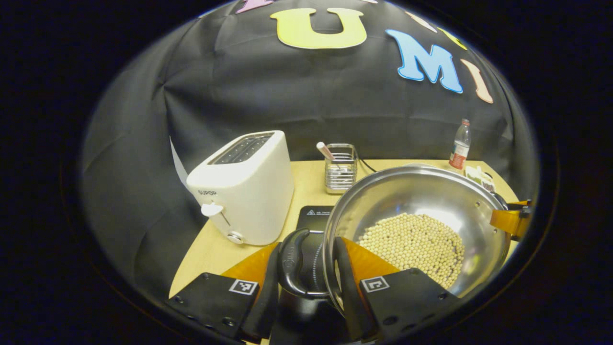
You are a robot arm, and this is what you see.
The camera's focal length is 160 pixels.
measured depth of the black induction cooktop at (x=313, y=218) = 24.8 centimetres
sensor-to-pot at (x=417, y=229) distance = 17.9 centimetres
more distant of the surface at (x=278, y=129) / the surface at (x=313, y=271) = the surface at (x=278, y=129)
